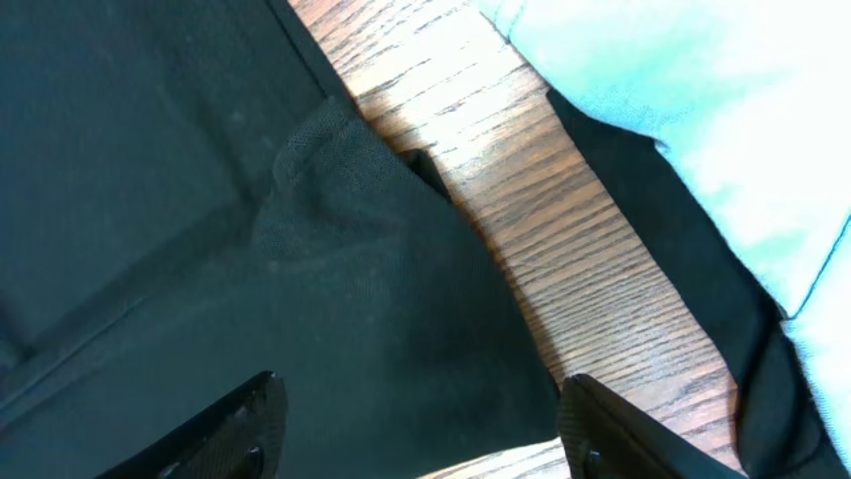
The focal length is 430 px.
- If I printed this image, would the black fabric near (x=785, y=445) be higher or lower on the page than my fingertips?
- In the image, the black fabric near (x=785, y=445) appears lower than the fingertips.
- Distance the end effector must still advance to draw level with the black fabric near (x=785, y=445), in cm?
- 3.9 cm ahead.
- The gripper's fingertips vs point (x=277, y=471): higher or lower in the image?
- In the image, the gripper's fingertips appear higher than point (x=277, y=471).
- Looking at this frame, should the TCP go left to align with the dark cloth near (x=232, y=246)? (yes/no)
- Yes.
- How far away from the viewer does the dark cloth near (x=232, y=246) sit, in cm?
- Its depth is about 18.5 cm.
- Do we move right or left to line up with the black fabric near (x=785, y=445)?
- The answer is right.
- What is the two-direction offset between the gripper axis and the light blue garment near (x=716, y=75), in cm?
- Move the gripper 8.5 cm right and 6.3 cm up.
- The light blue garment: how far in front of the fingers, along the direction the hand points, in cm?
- It's 6.1 cm.
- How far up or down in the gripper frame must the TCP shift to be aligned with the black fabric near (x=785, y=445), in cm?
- It's 6.1 cm down.
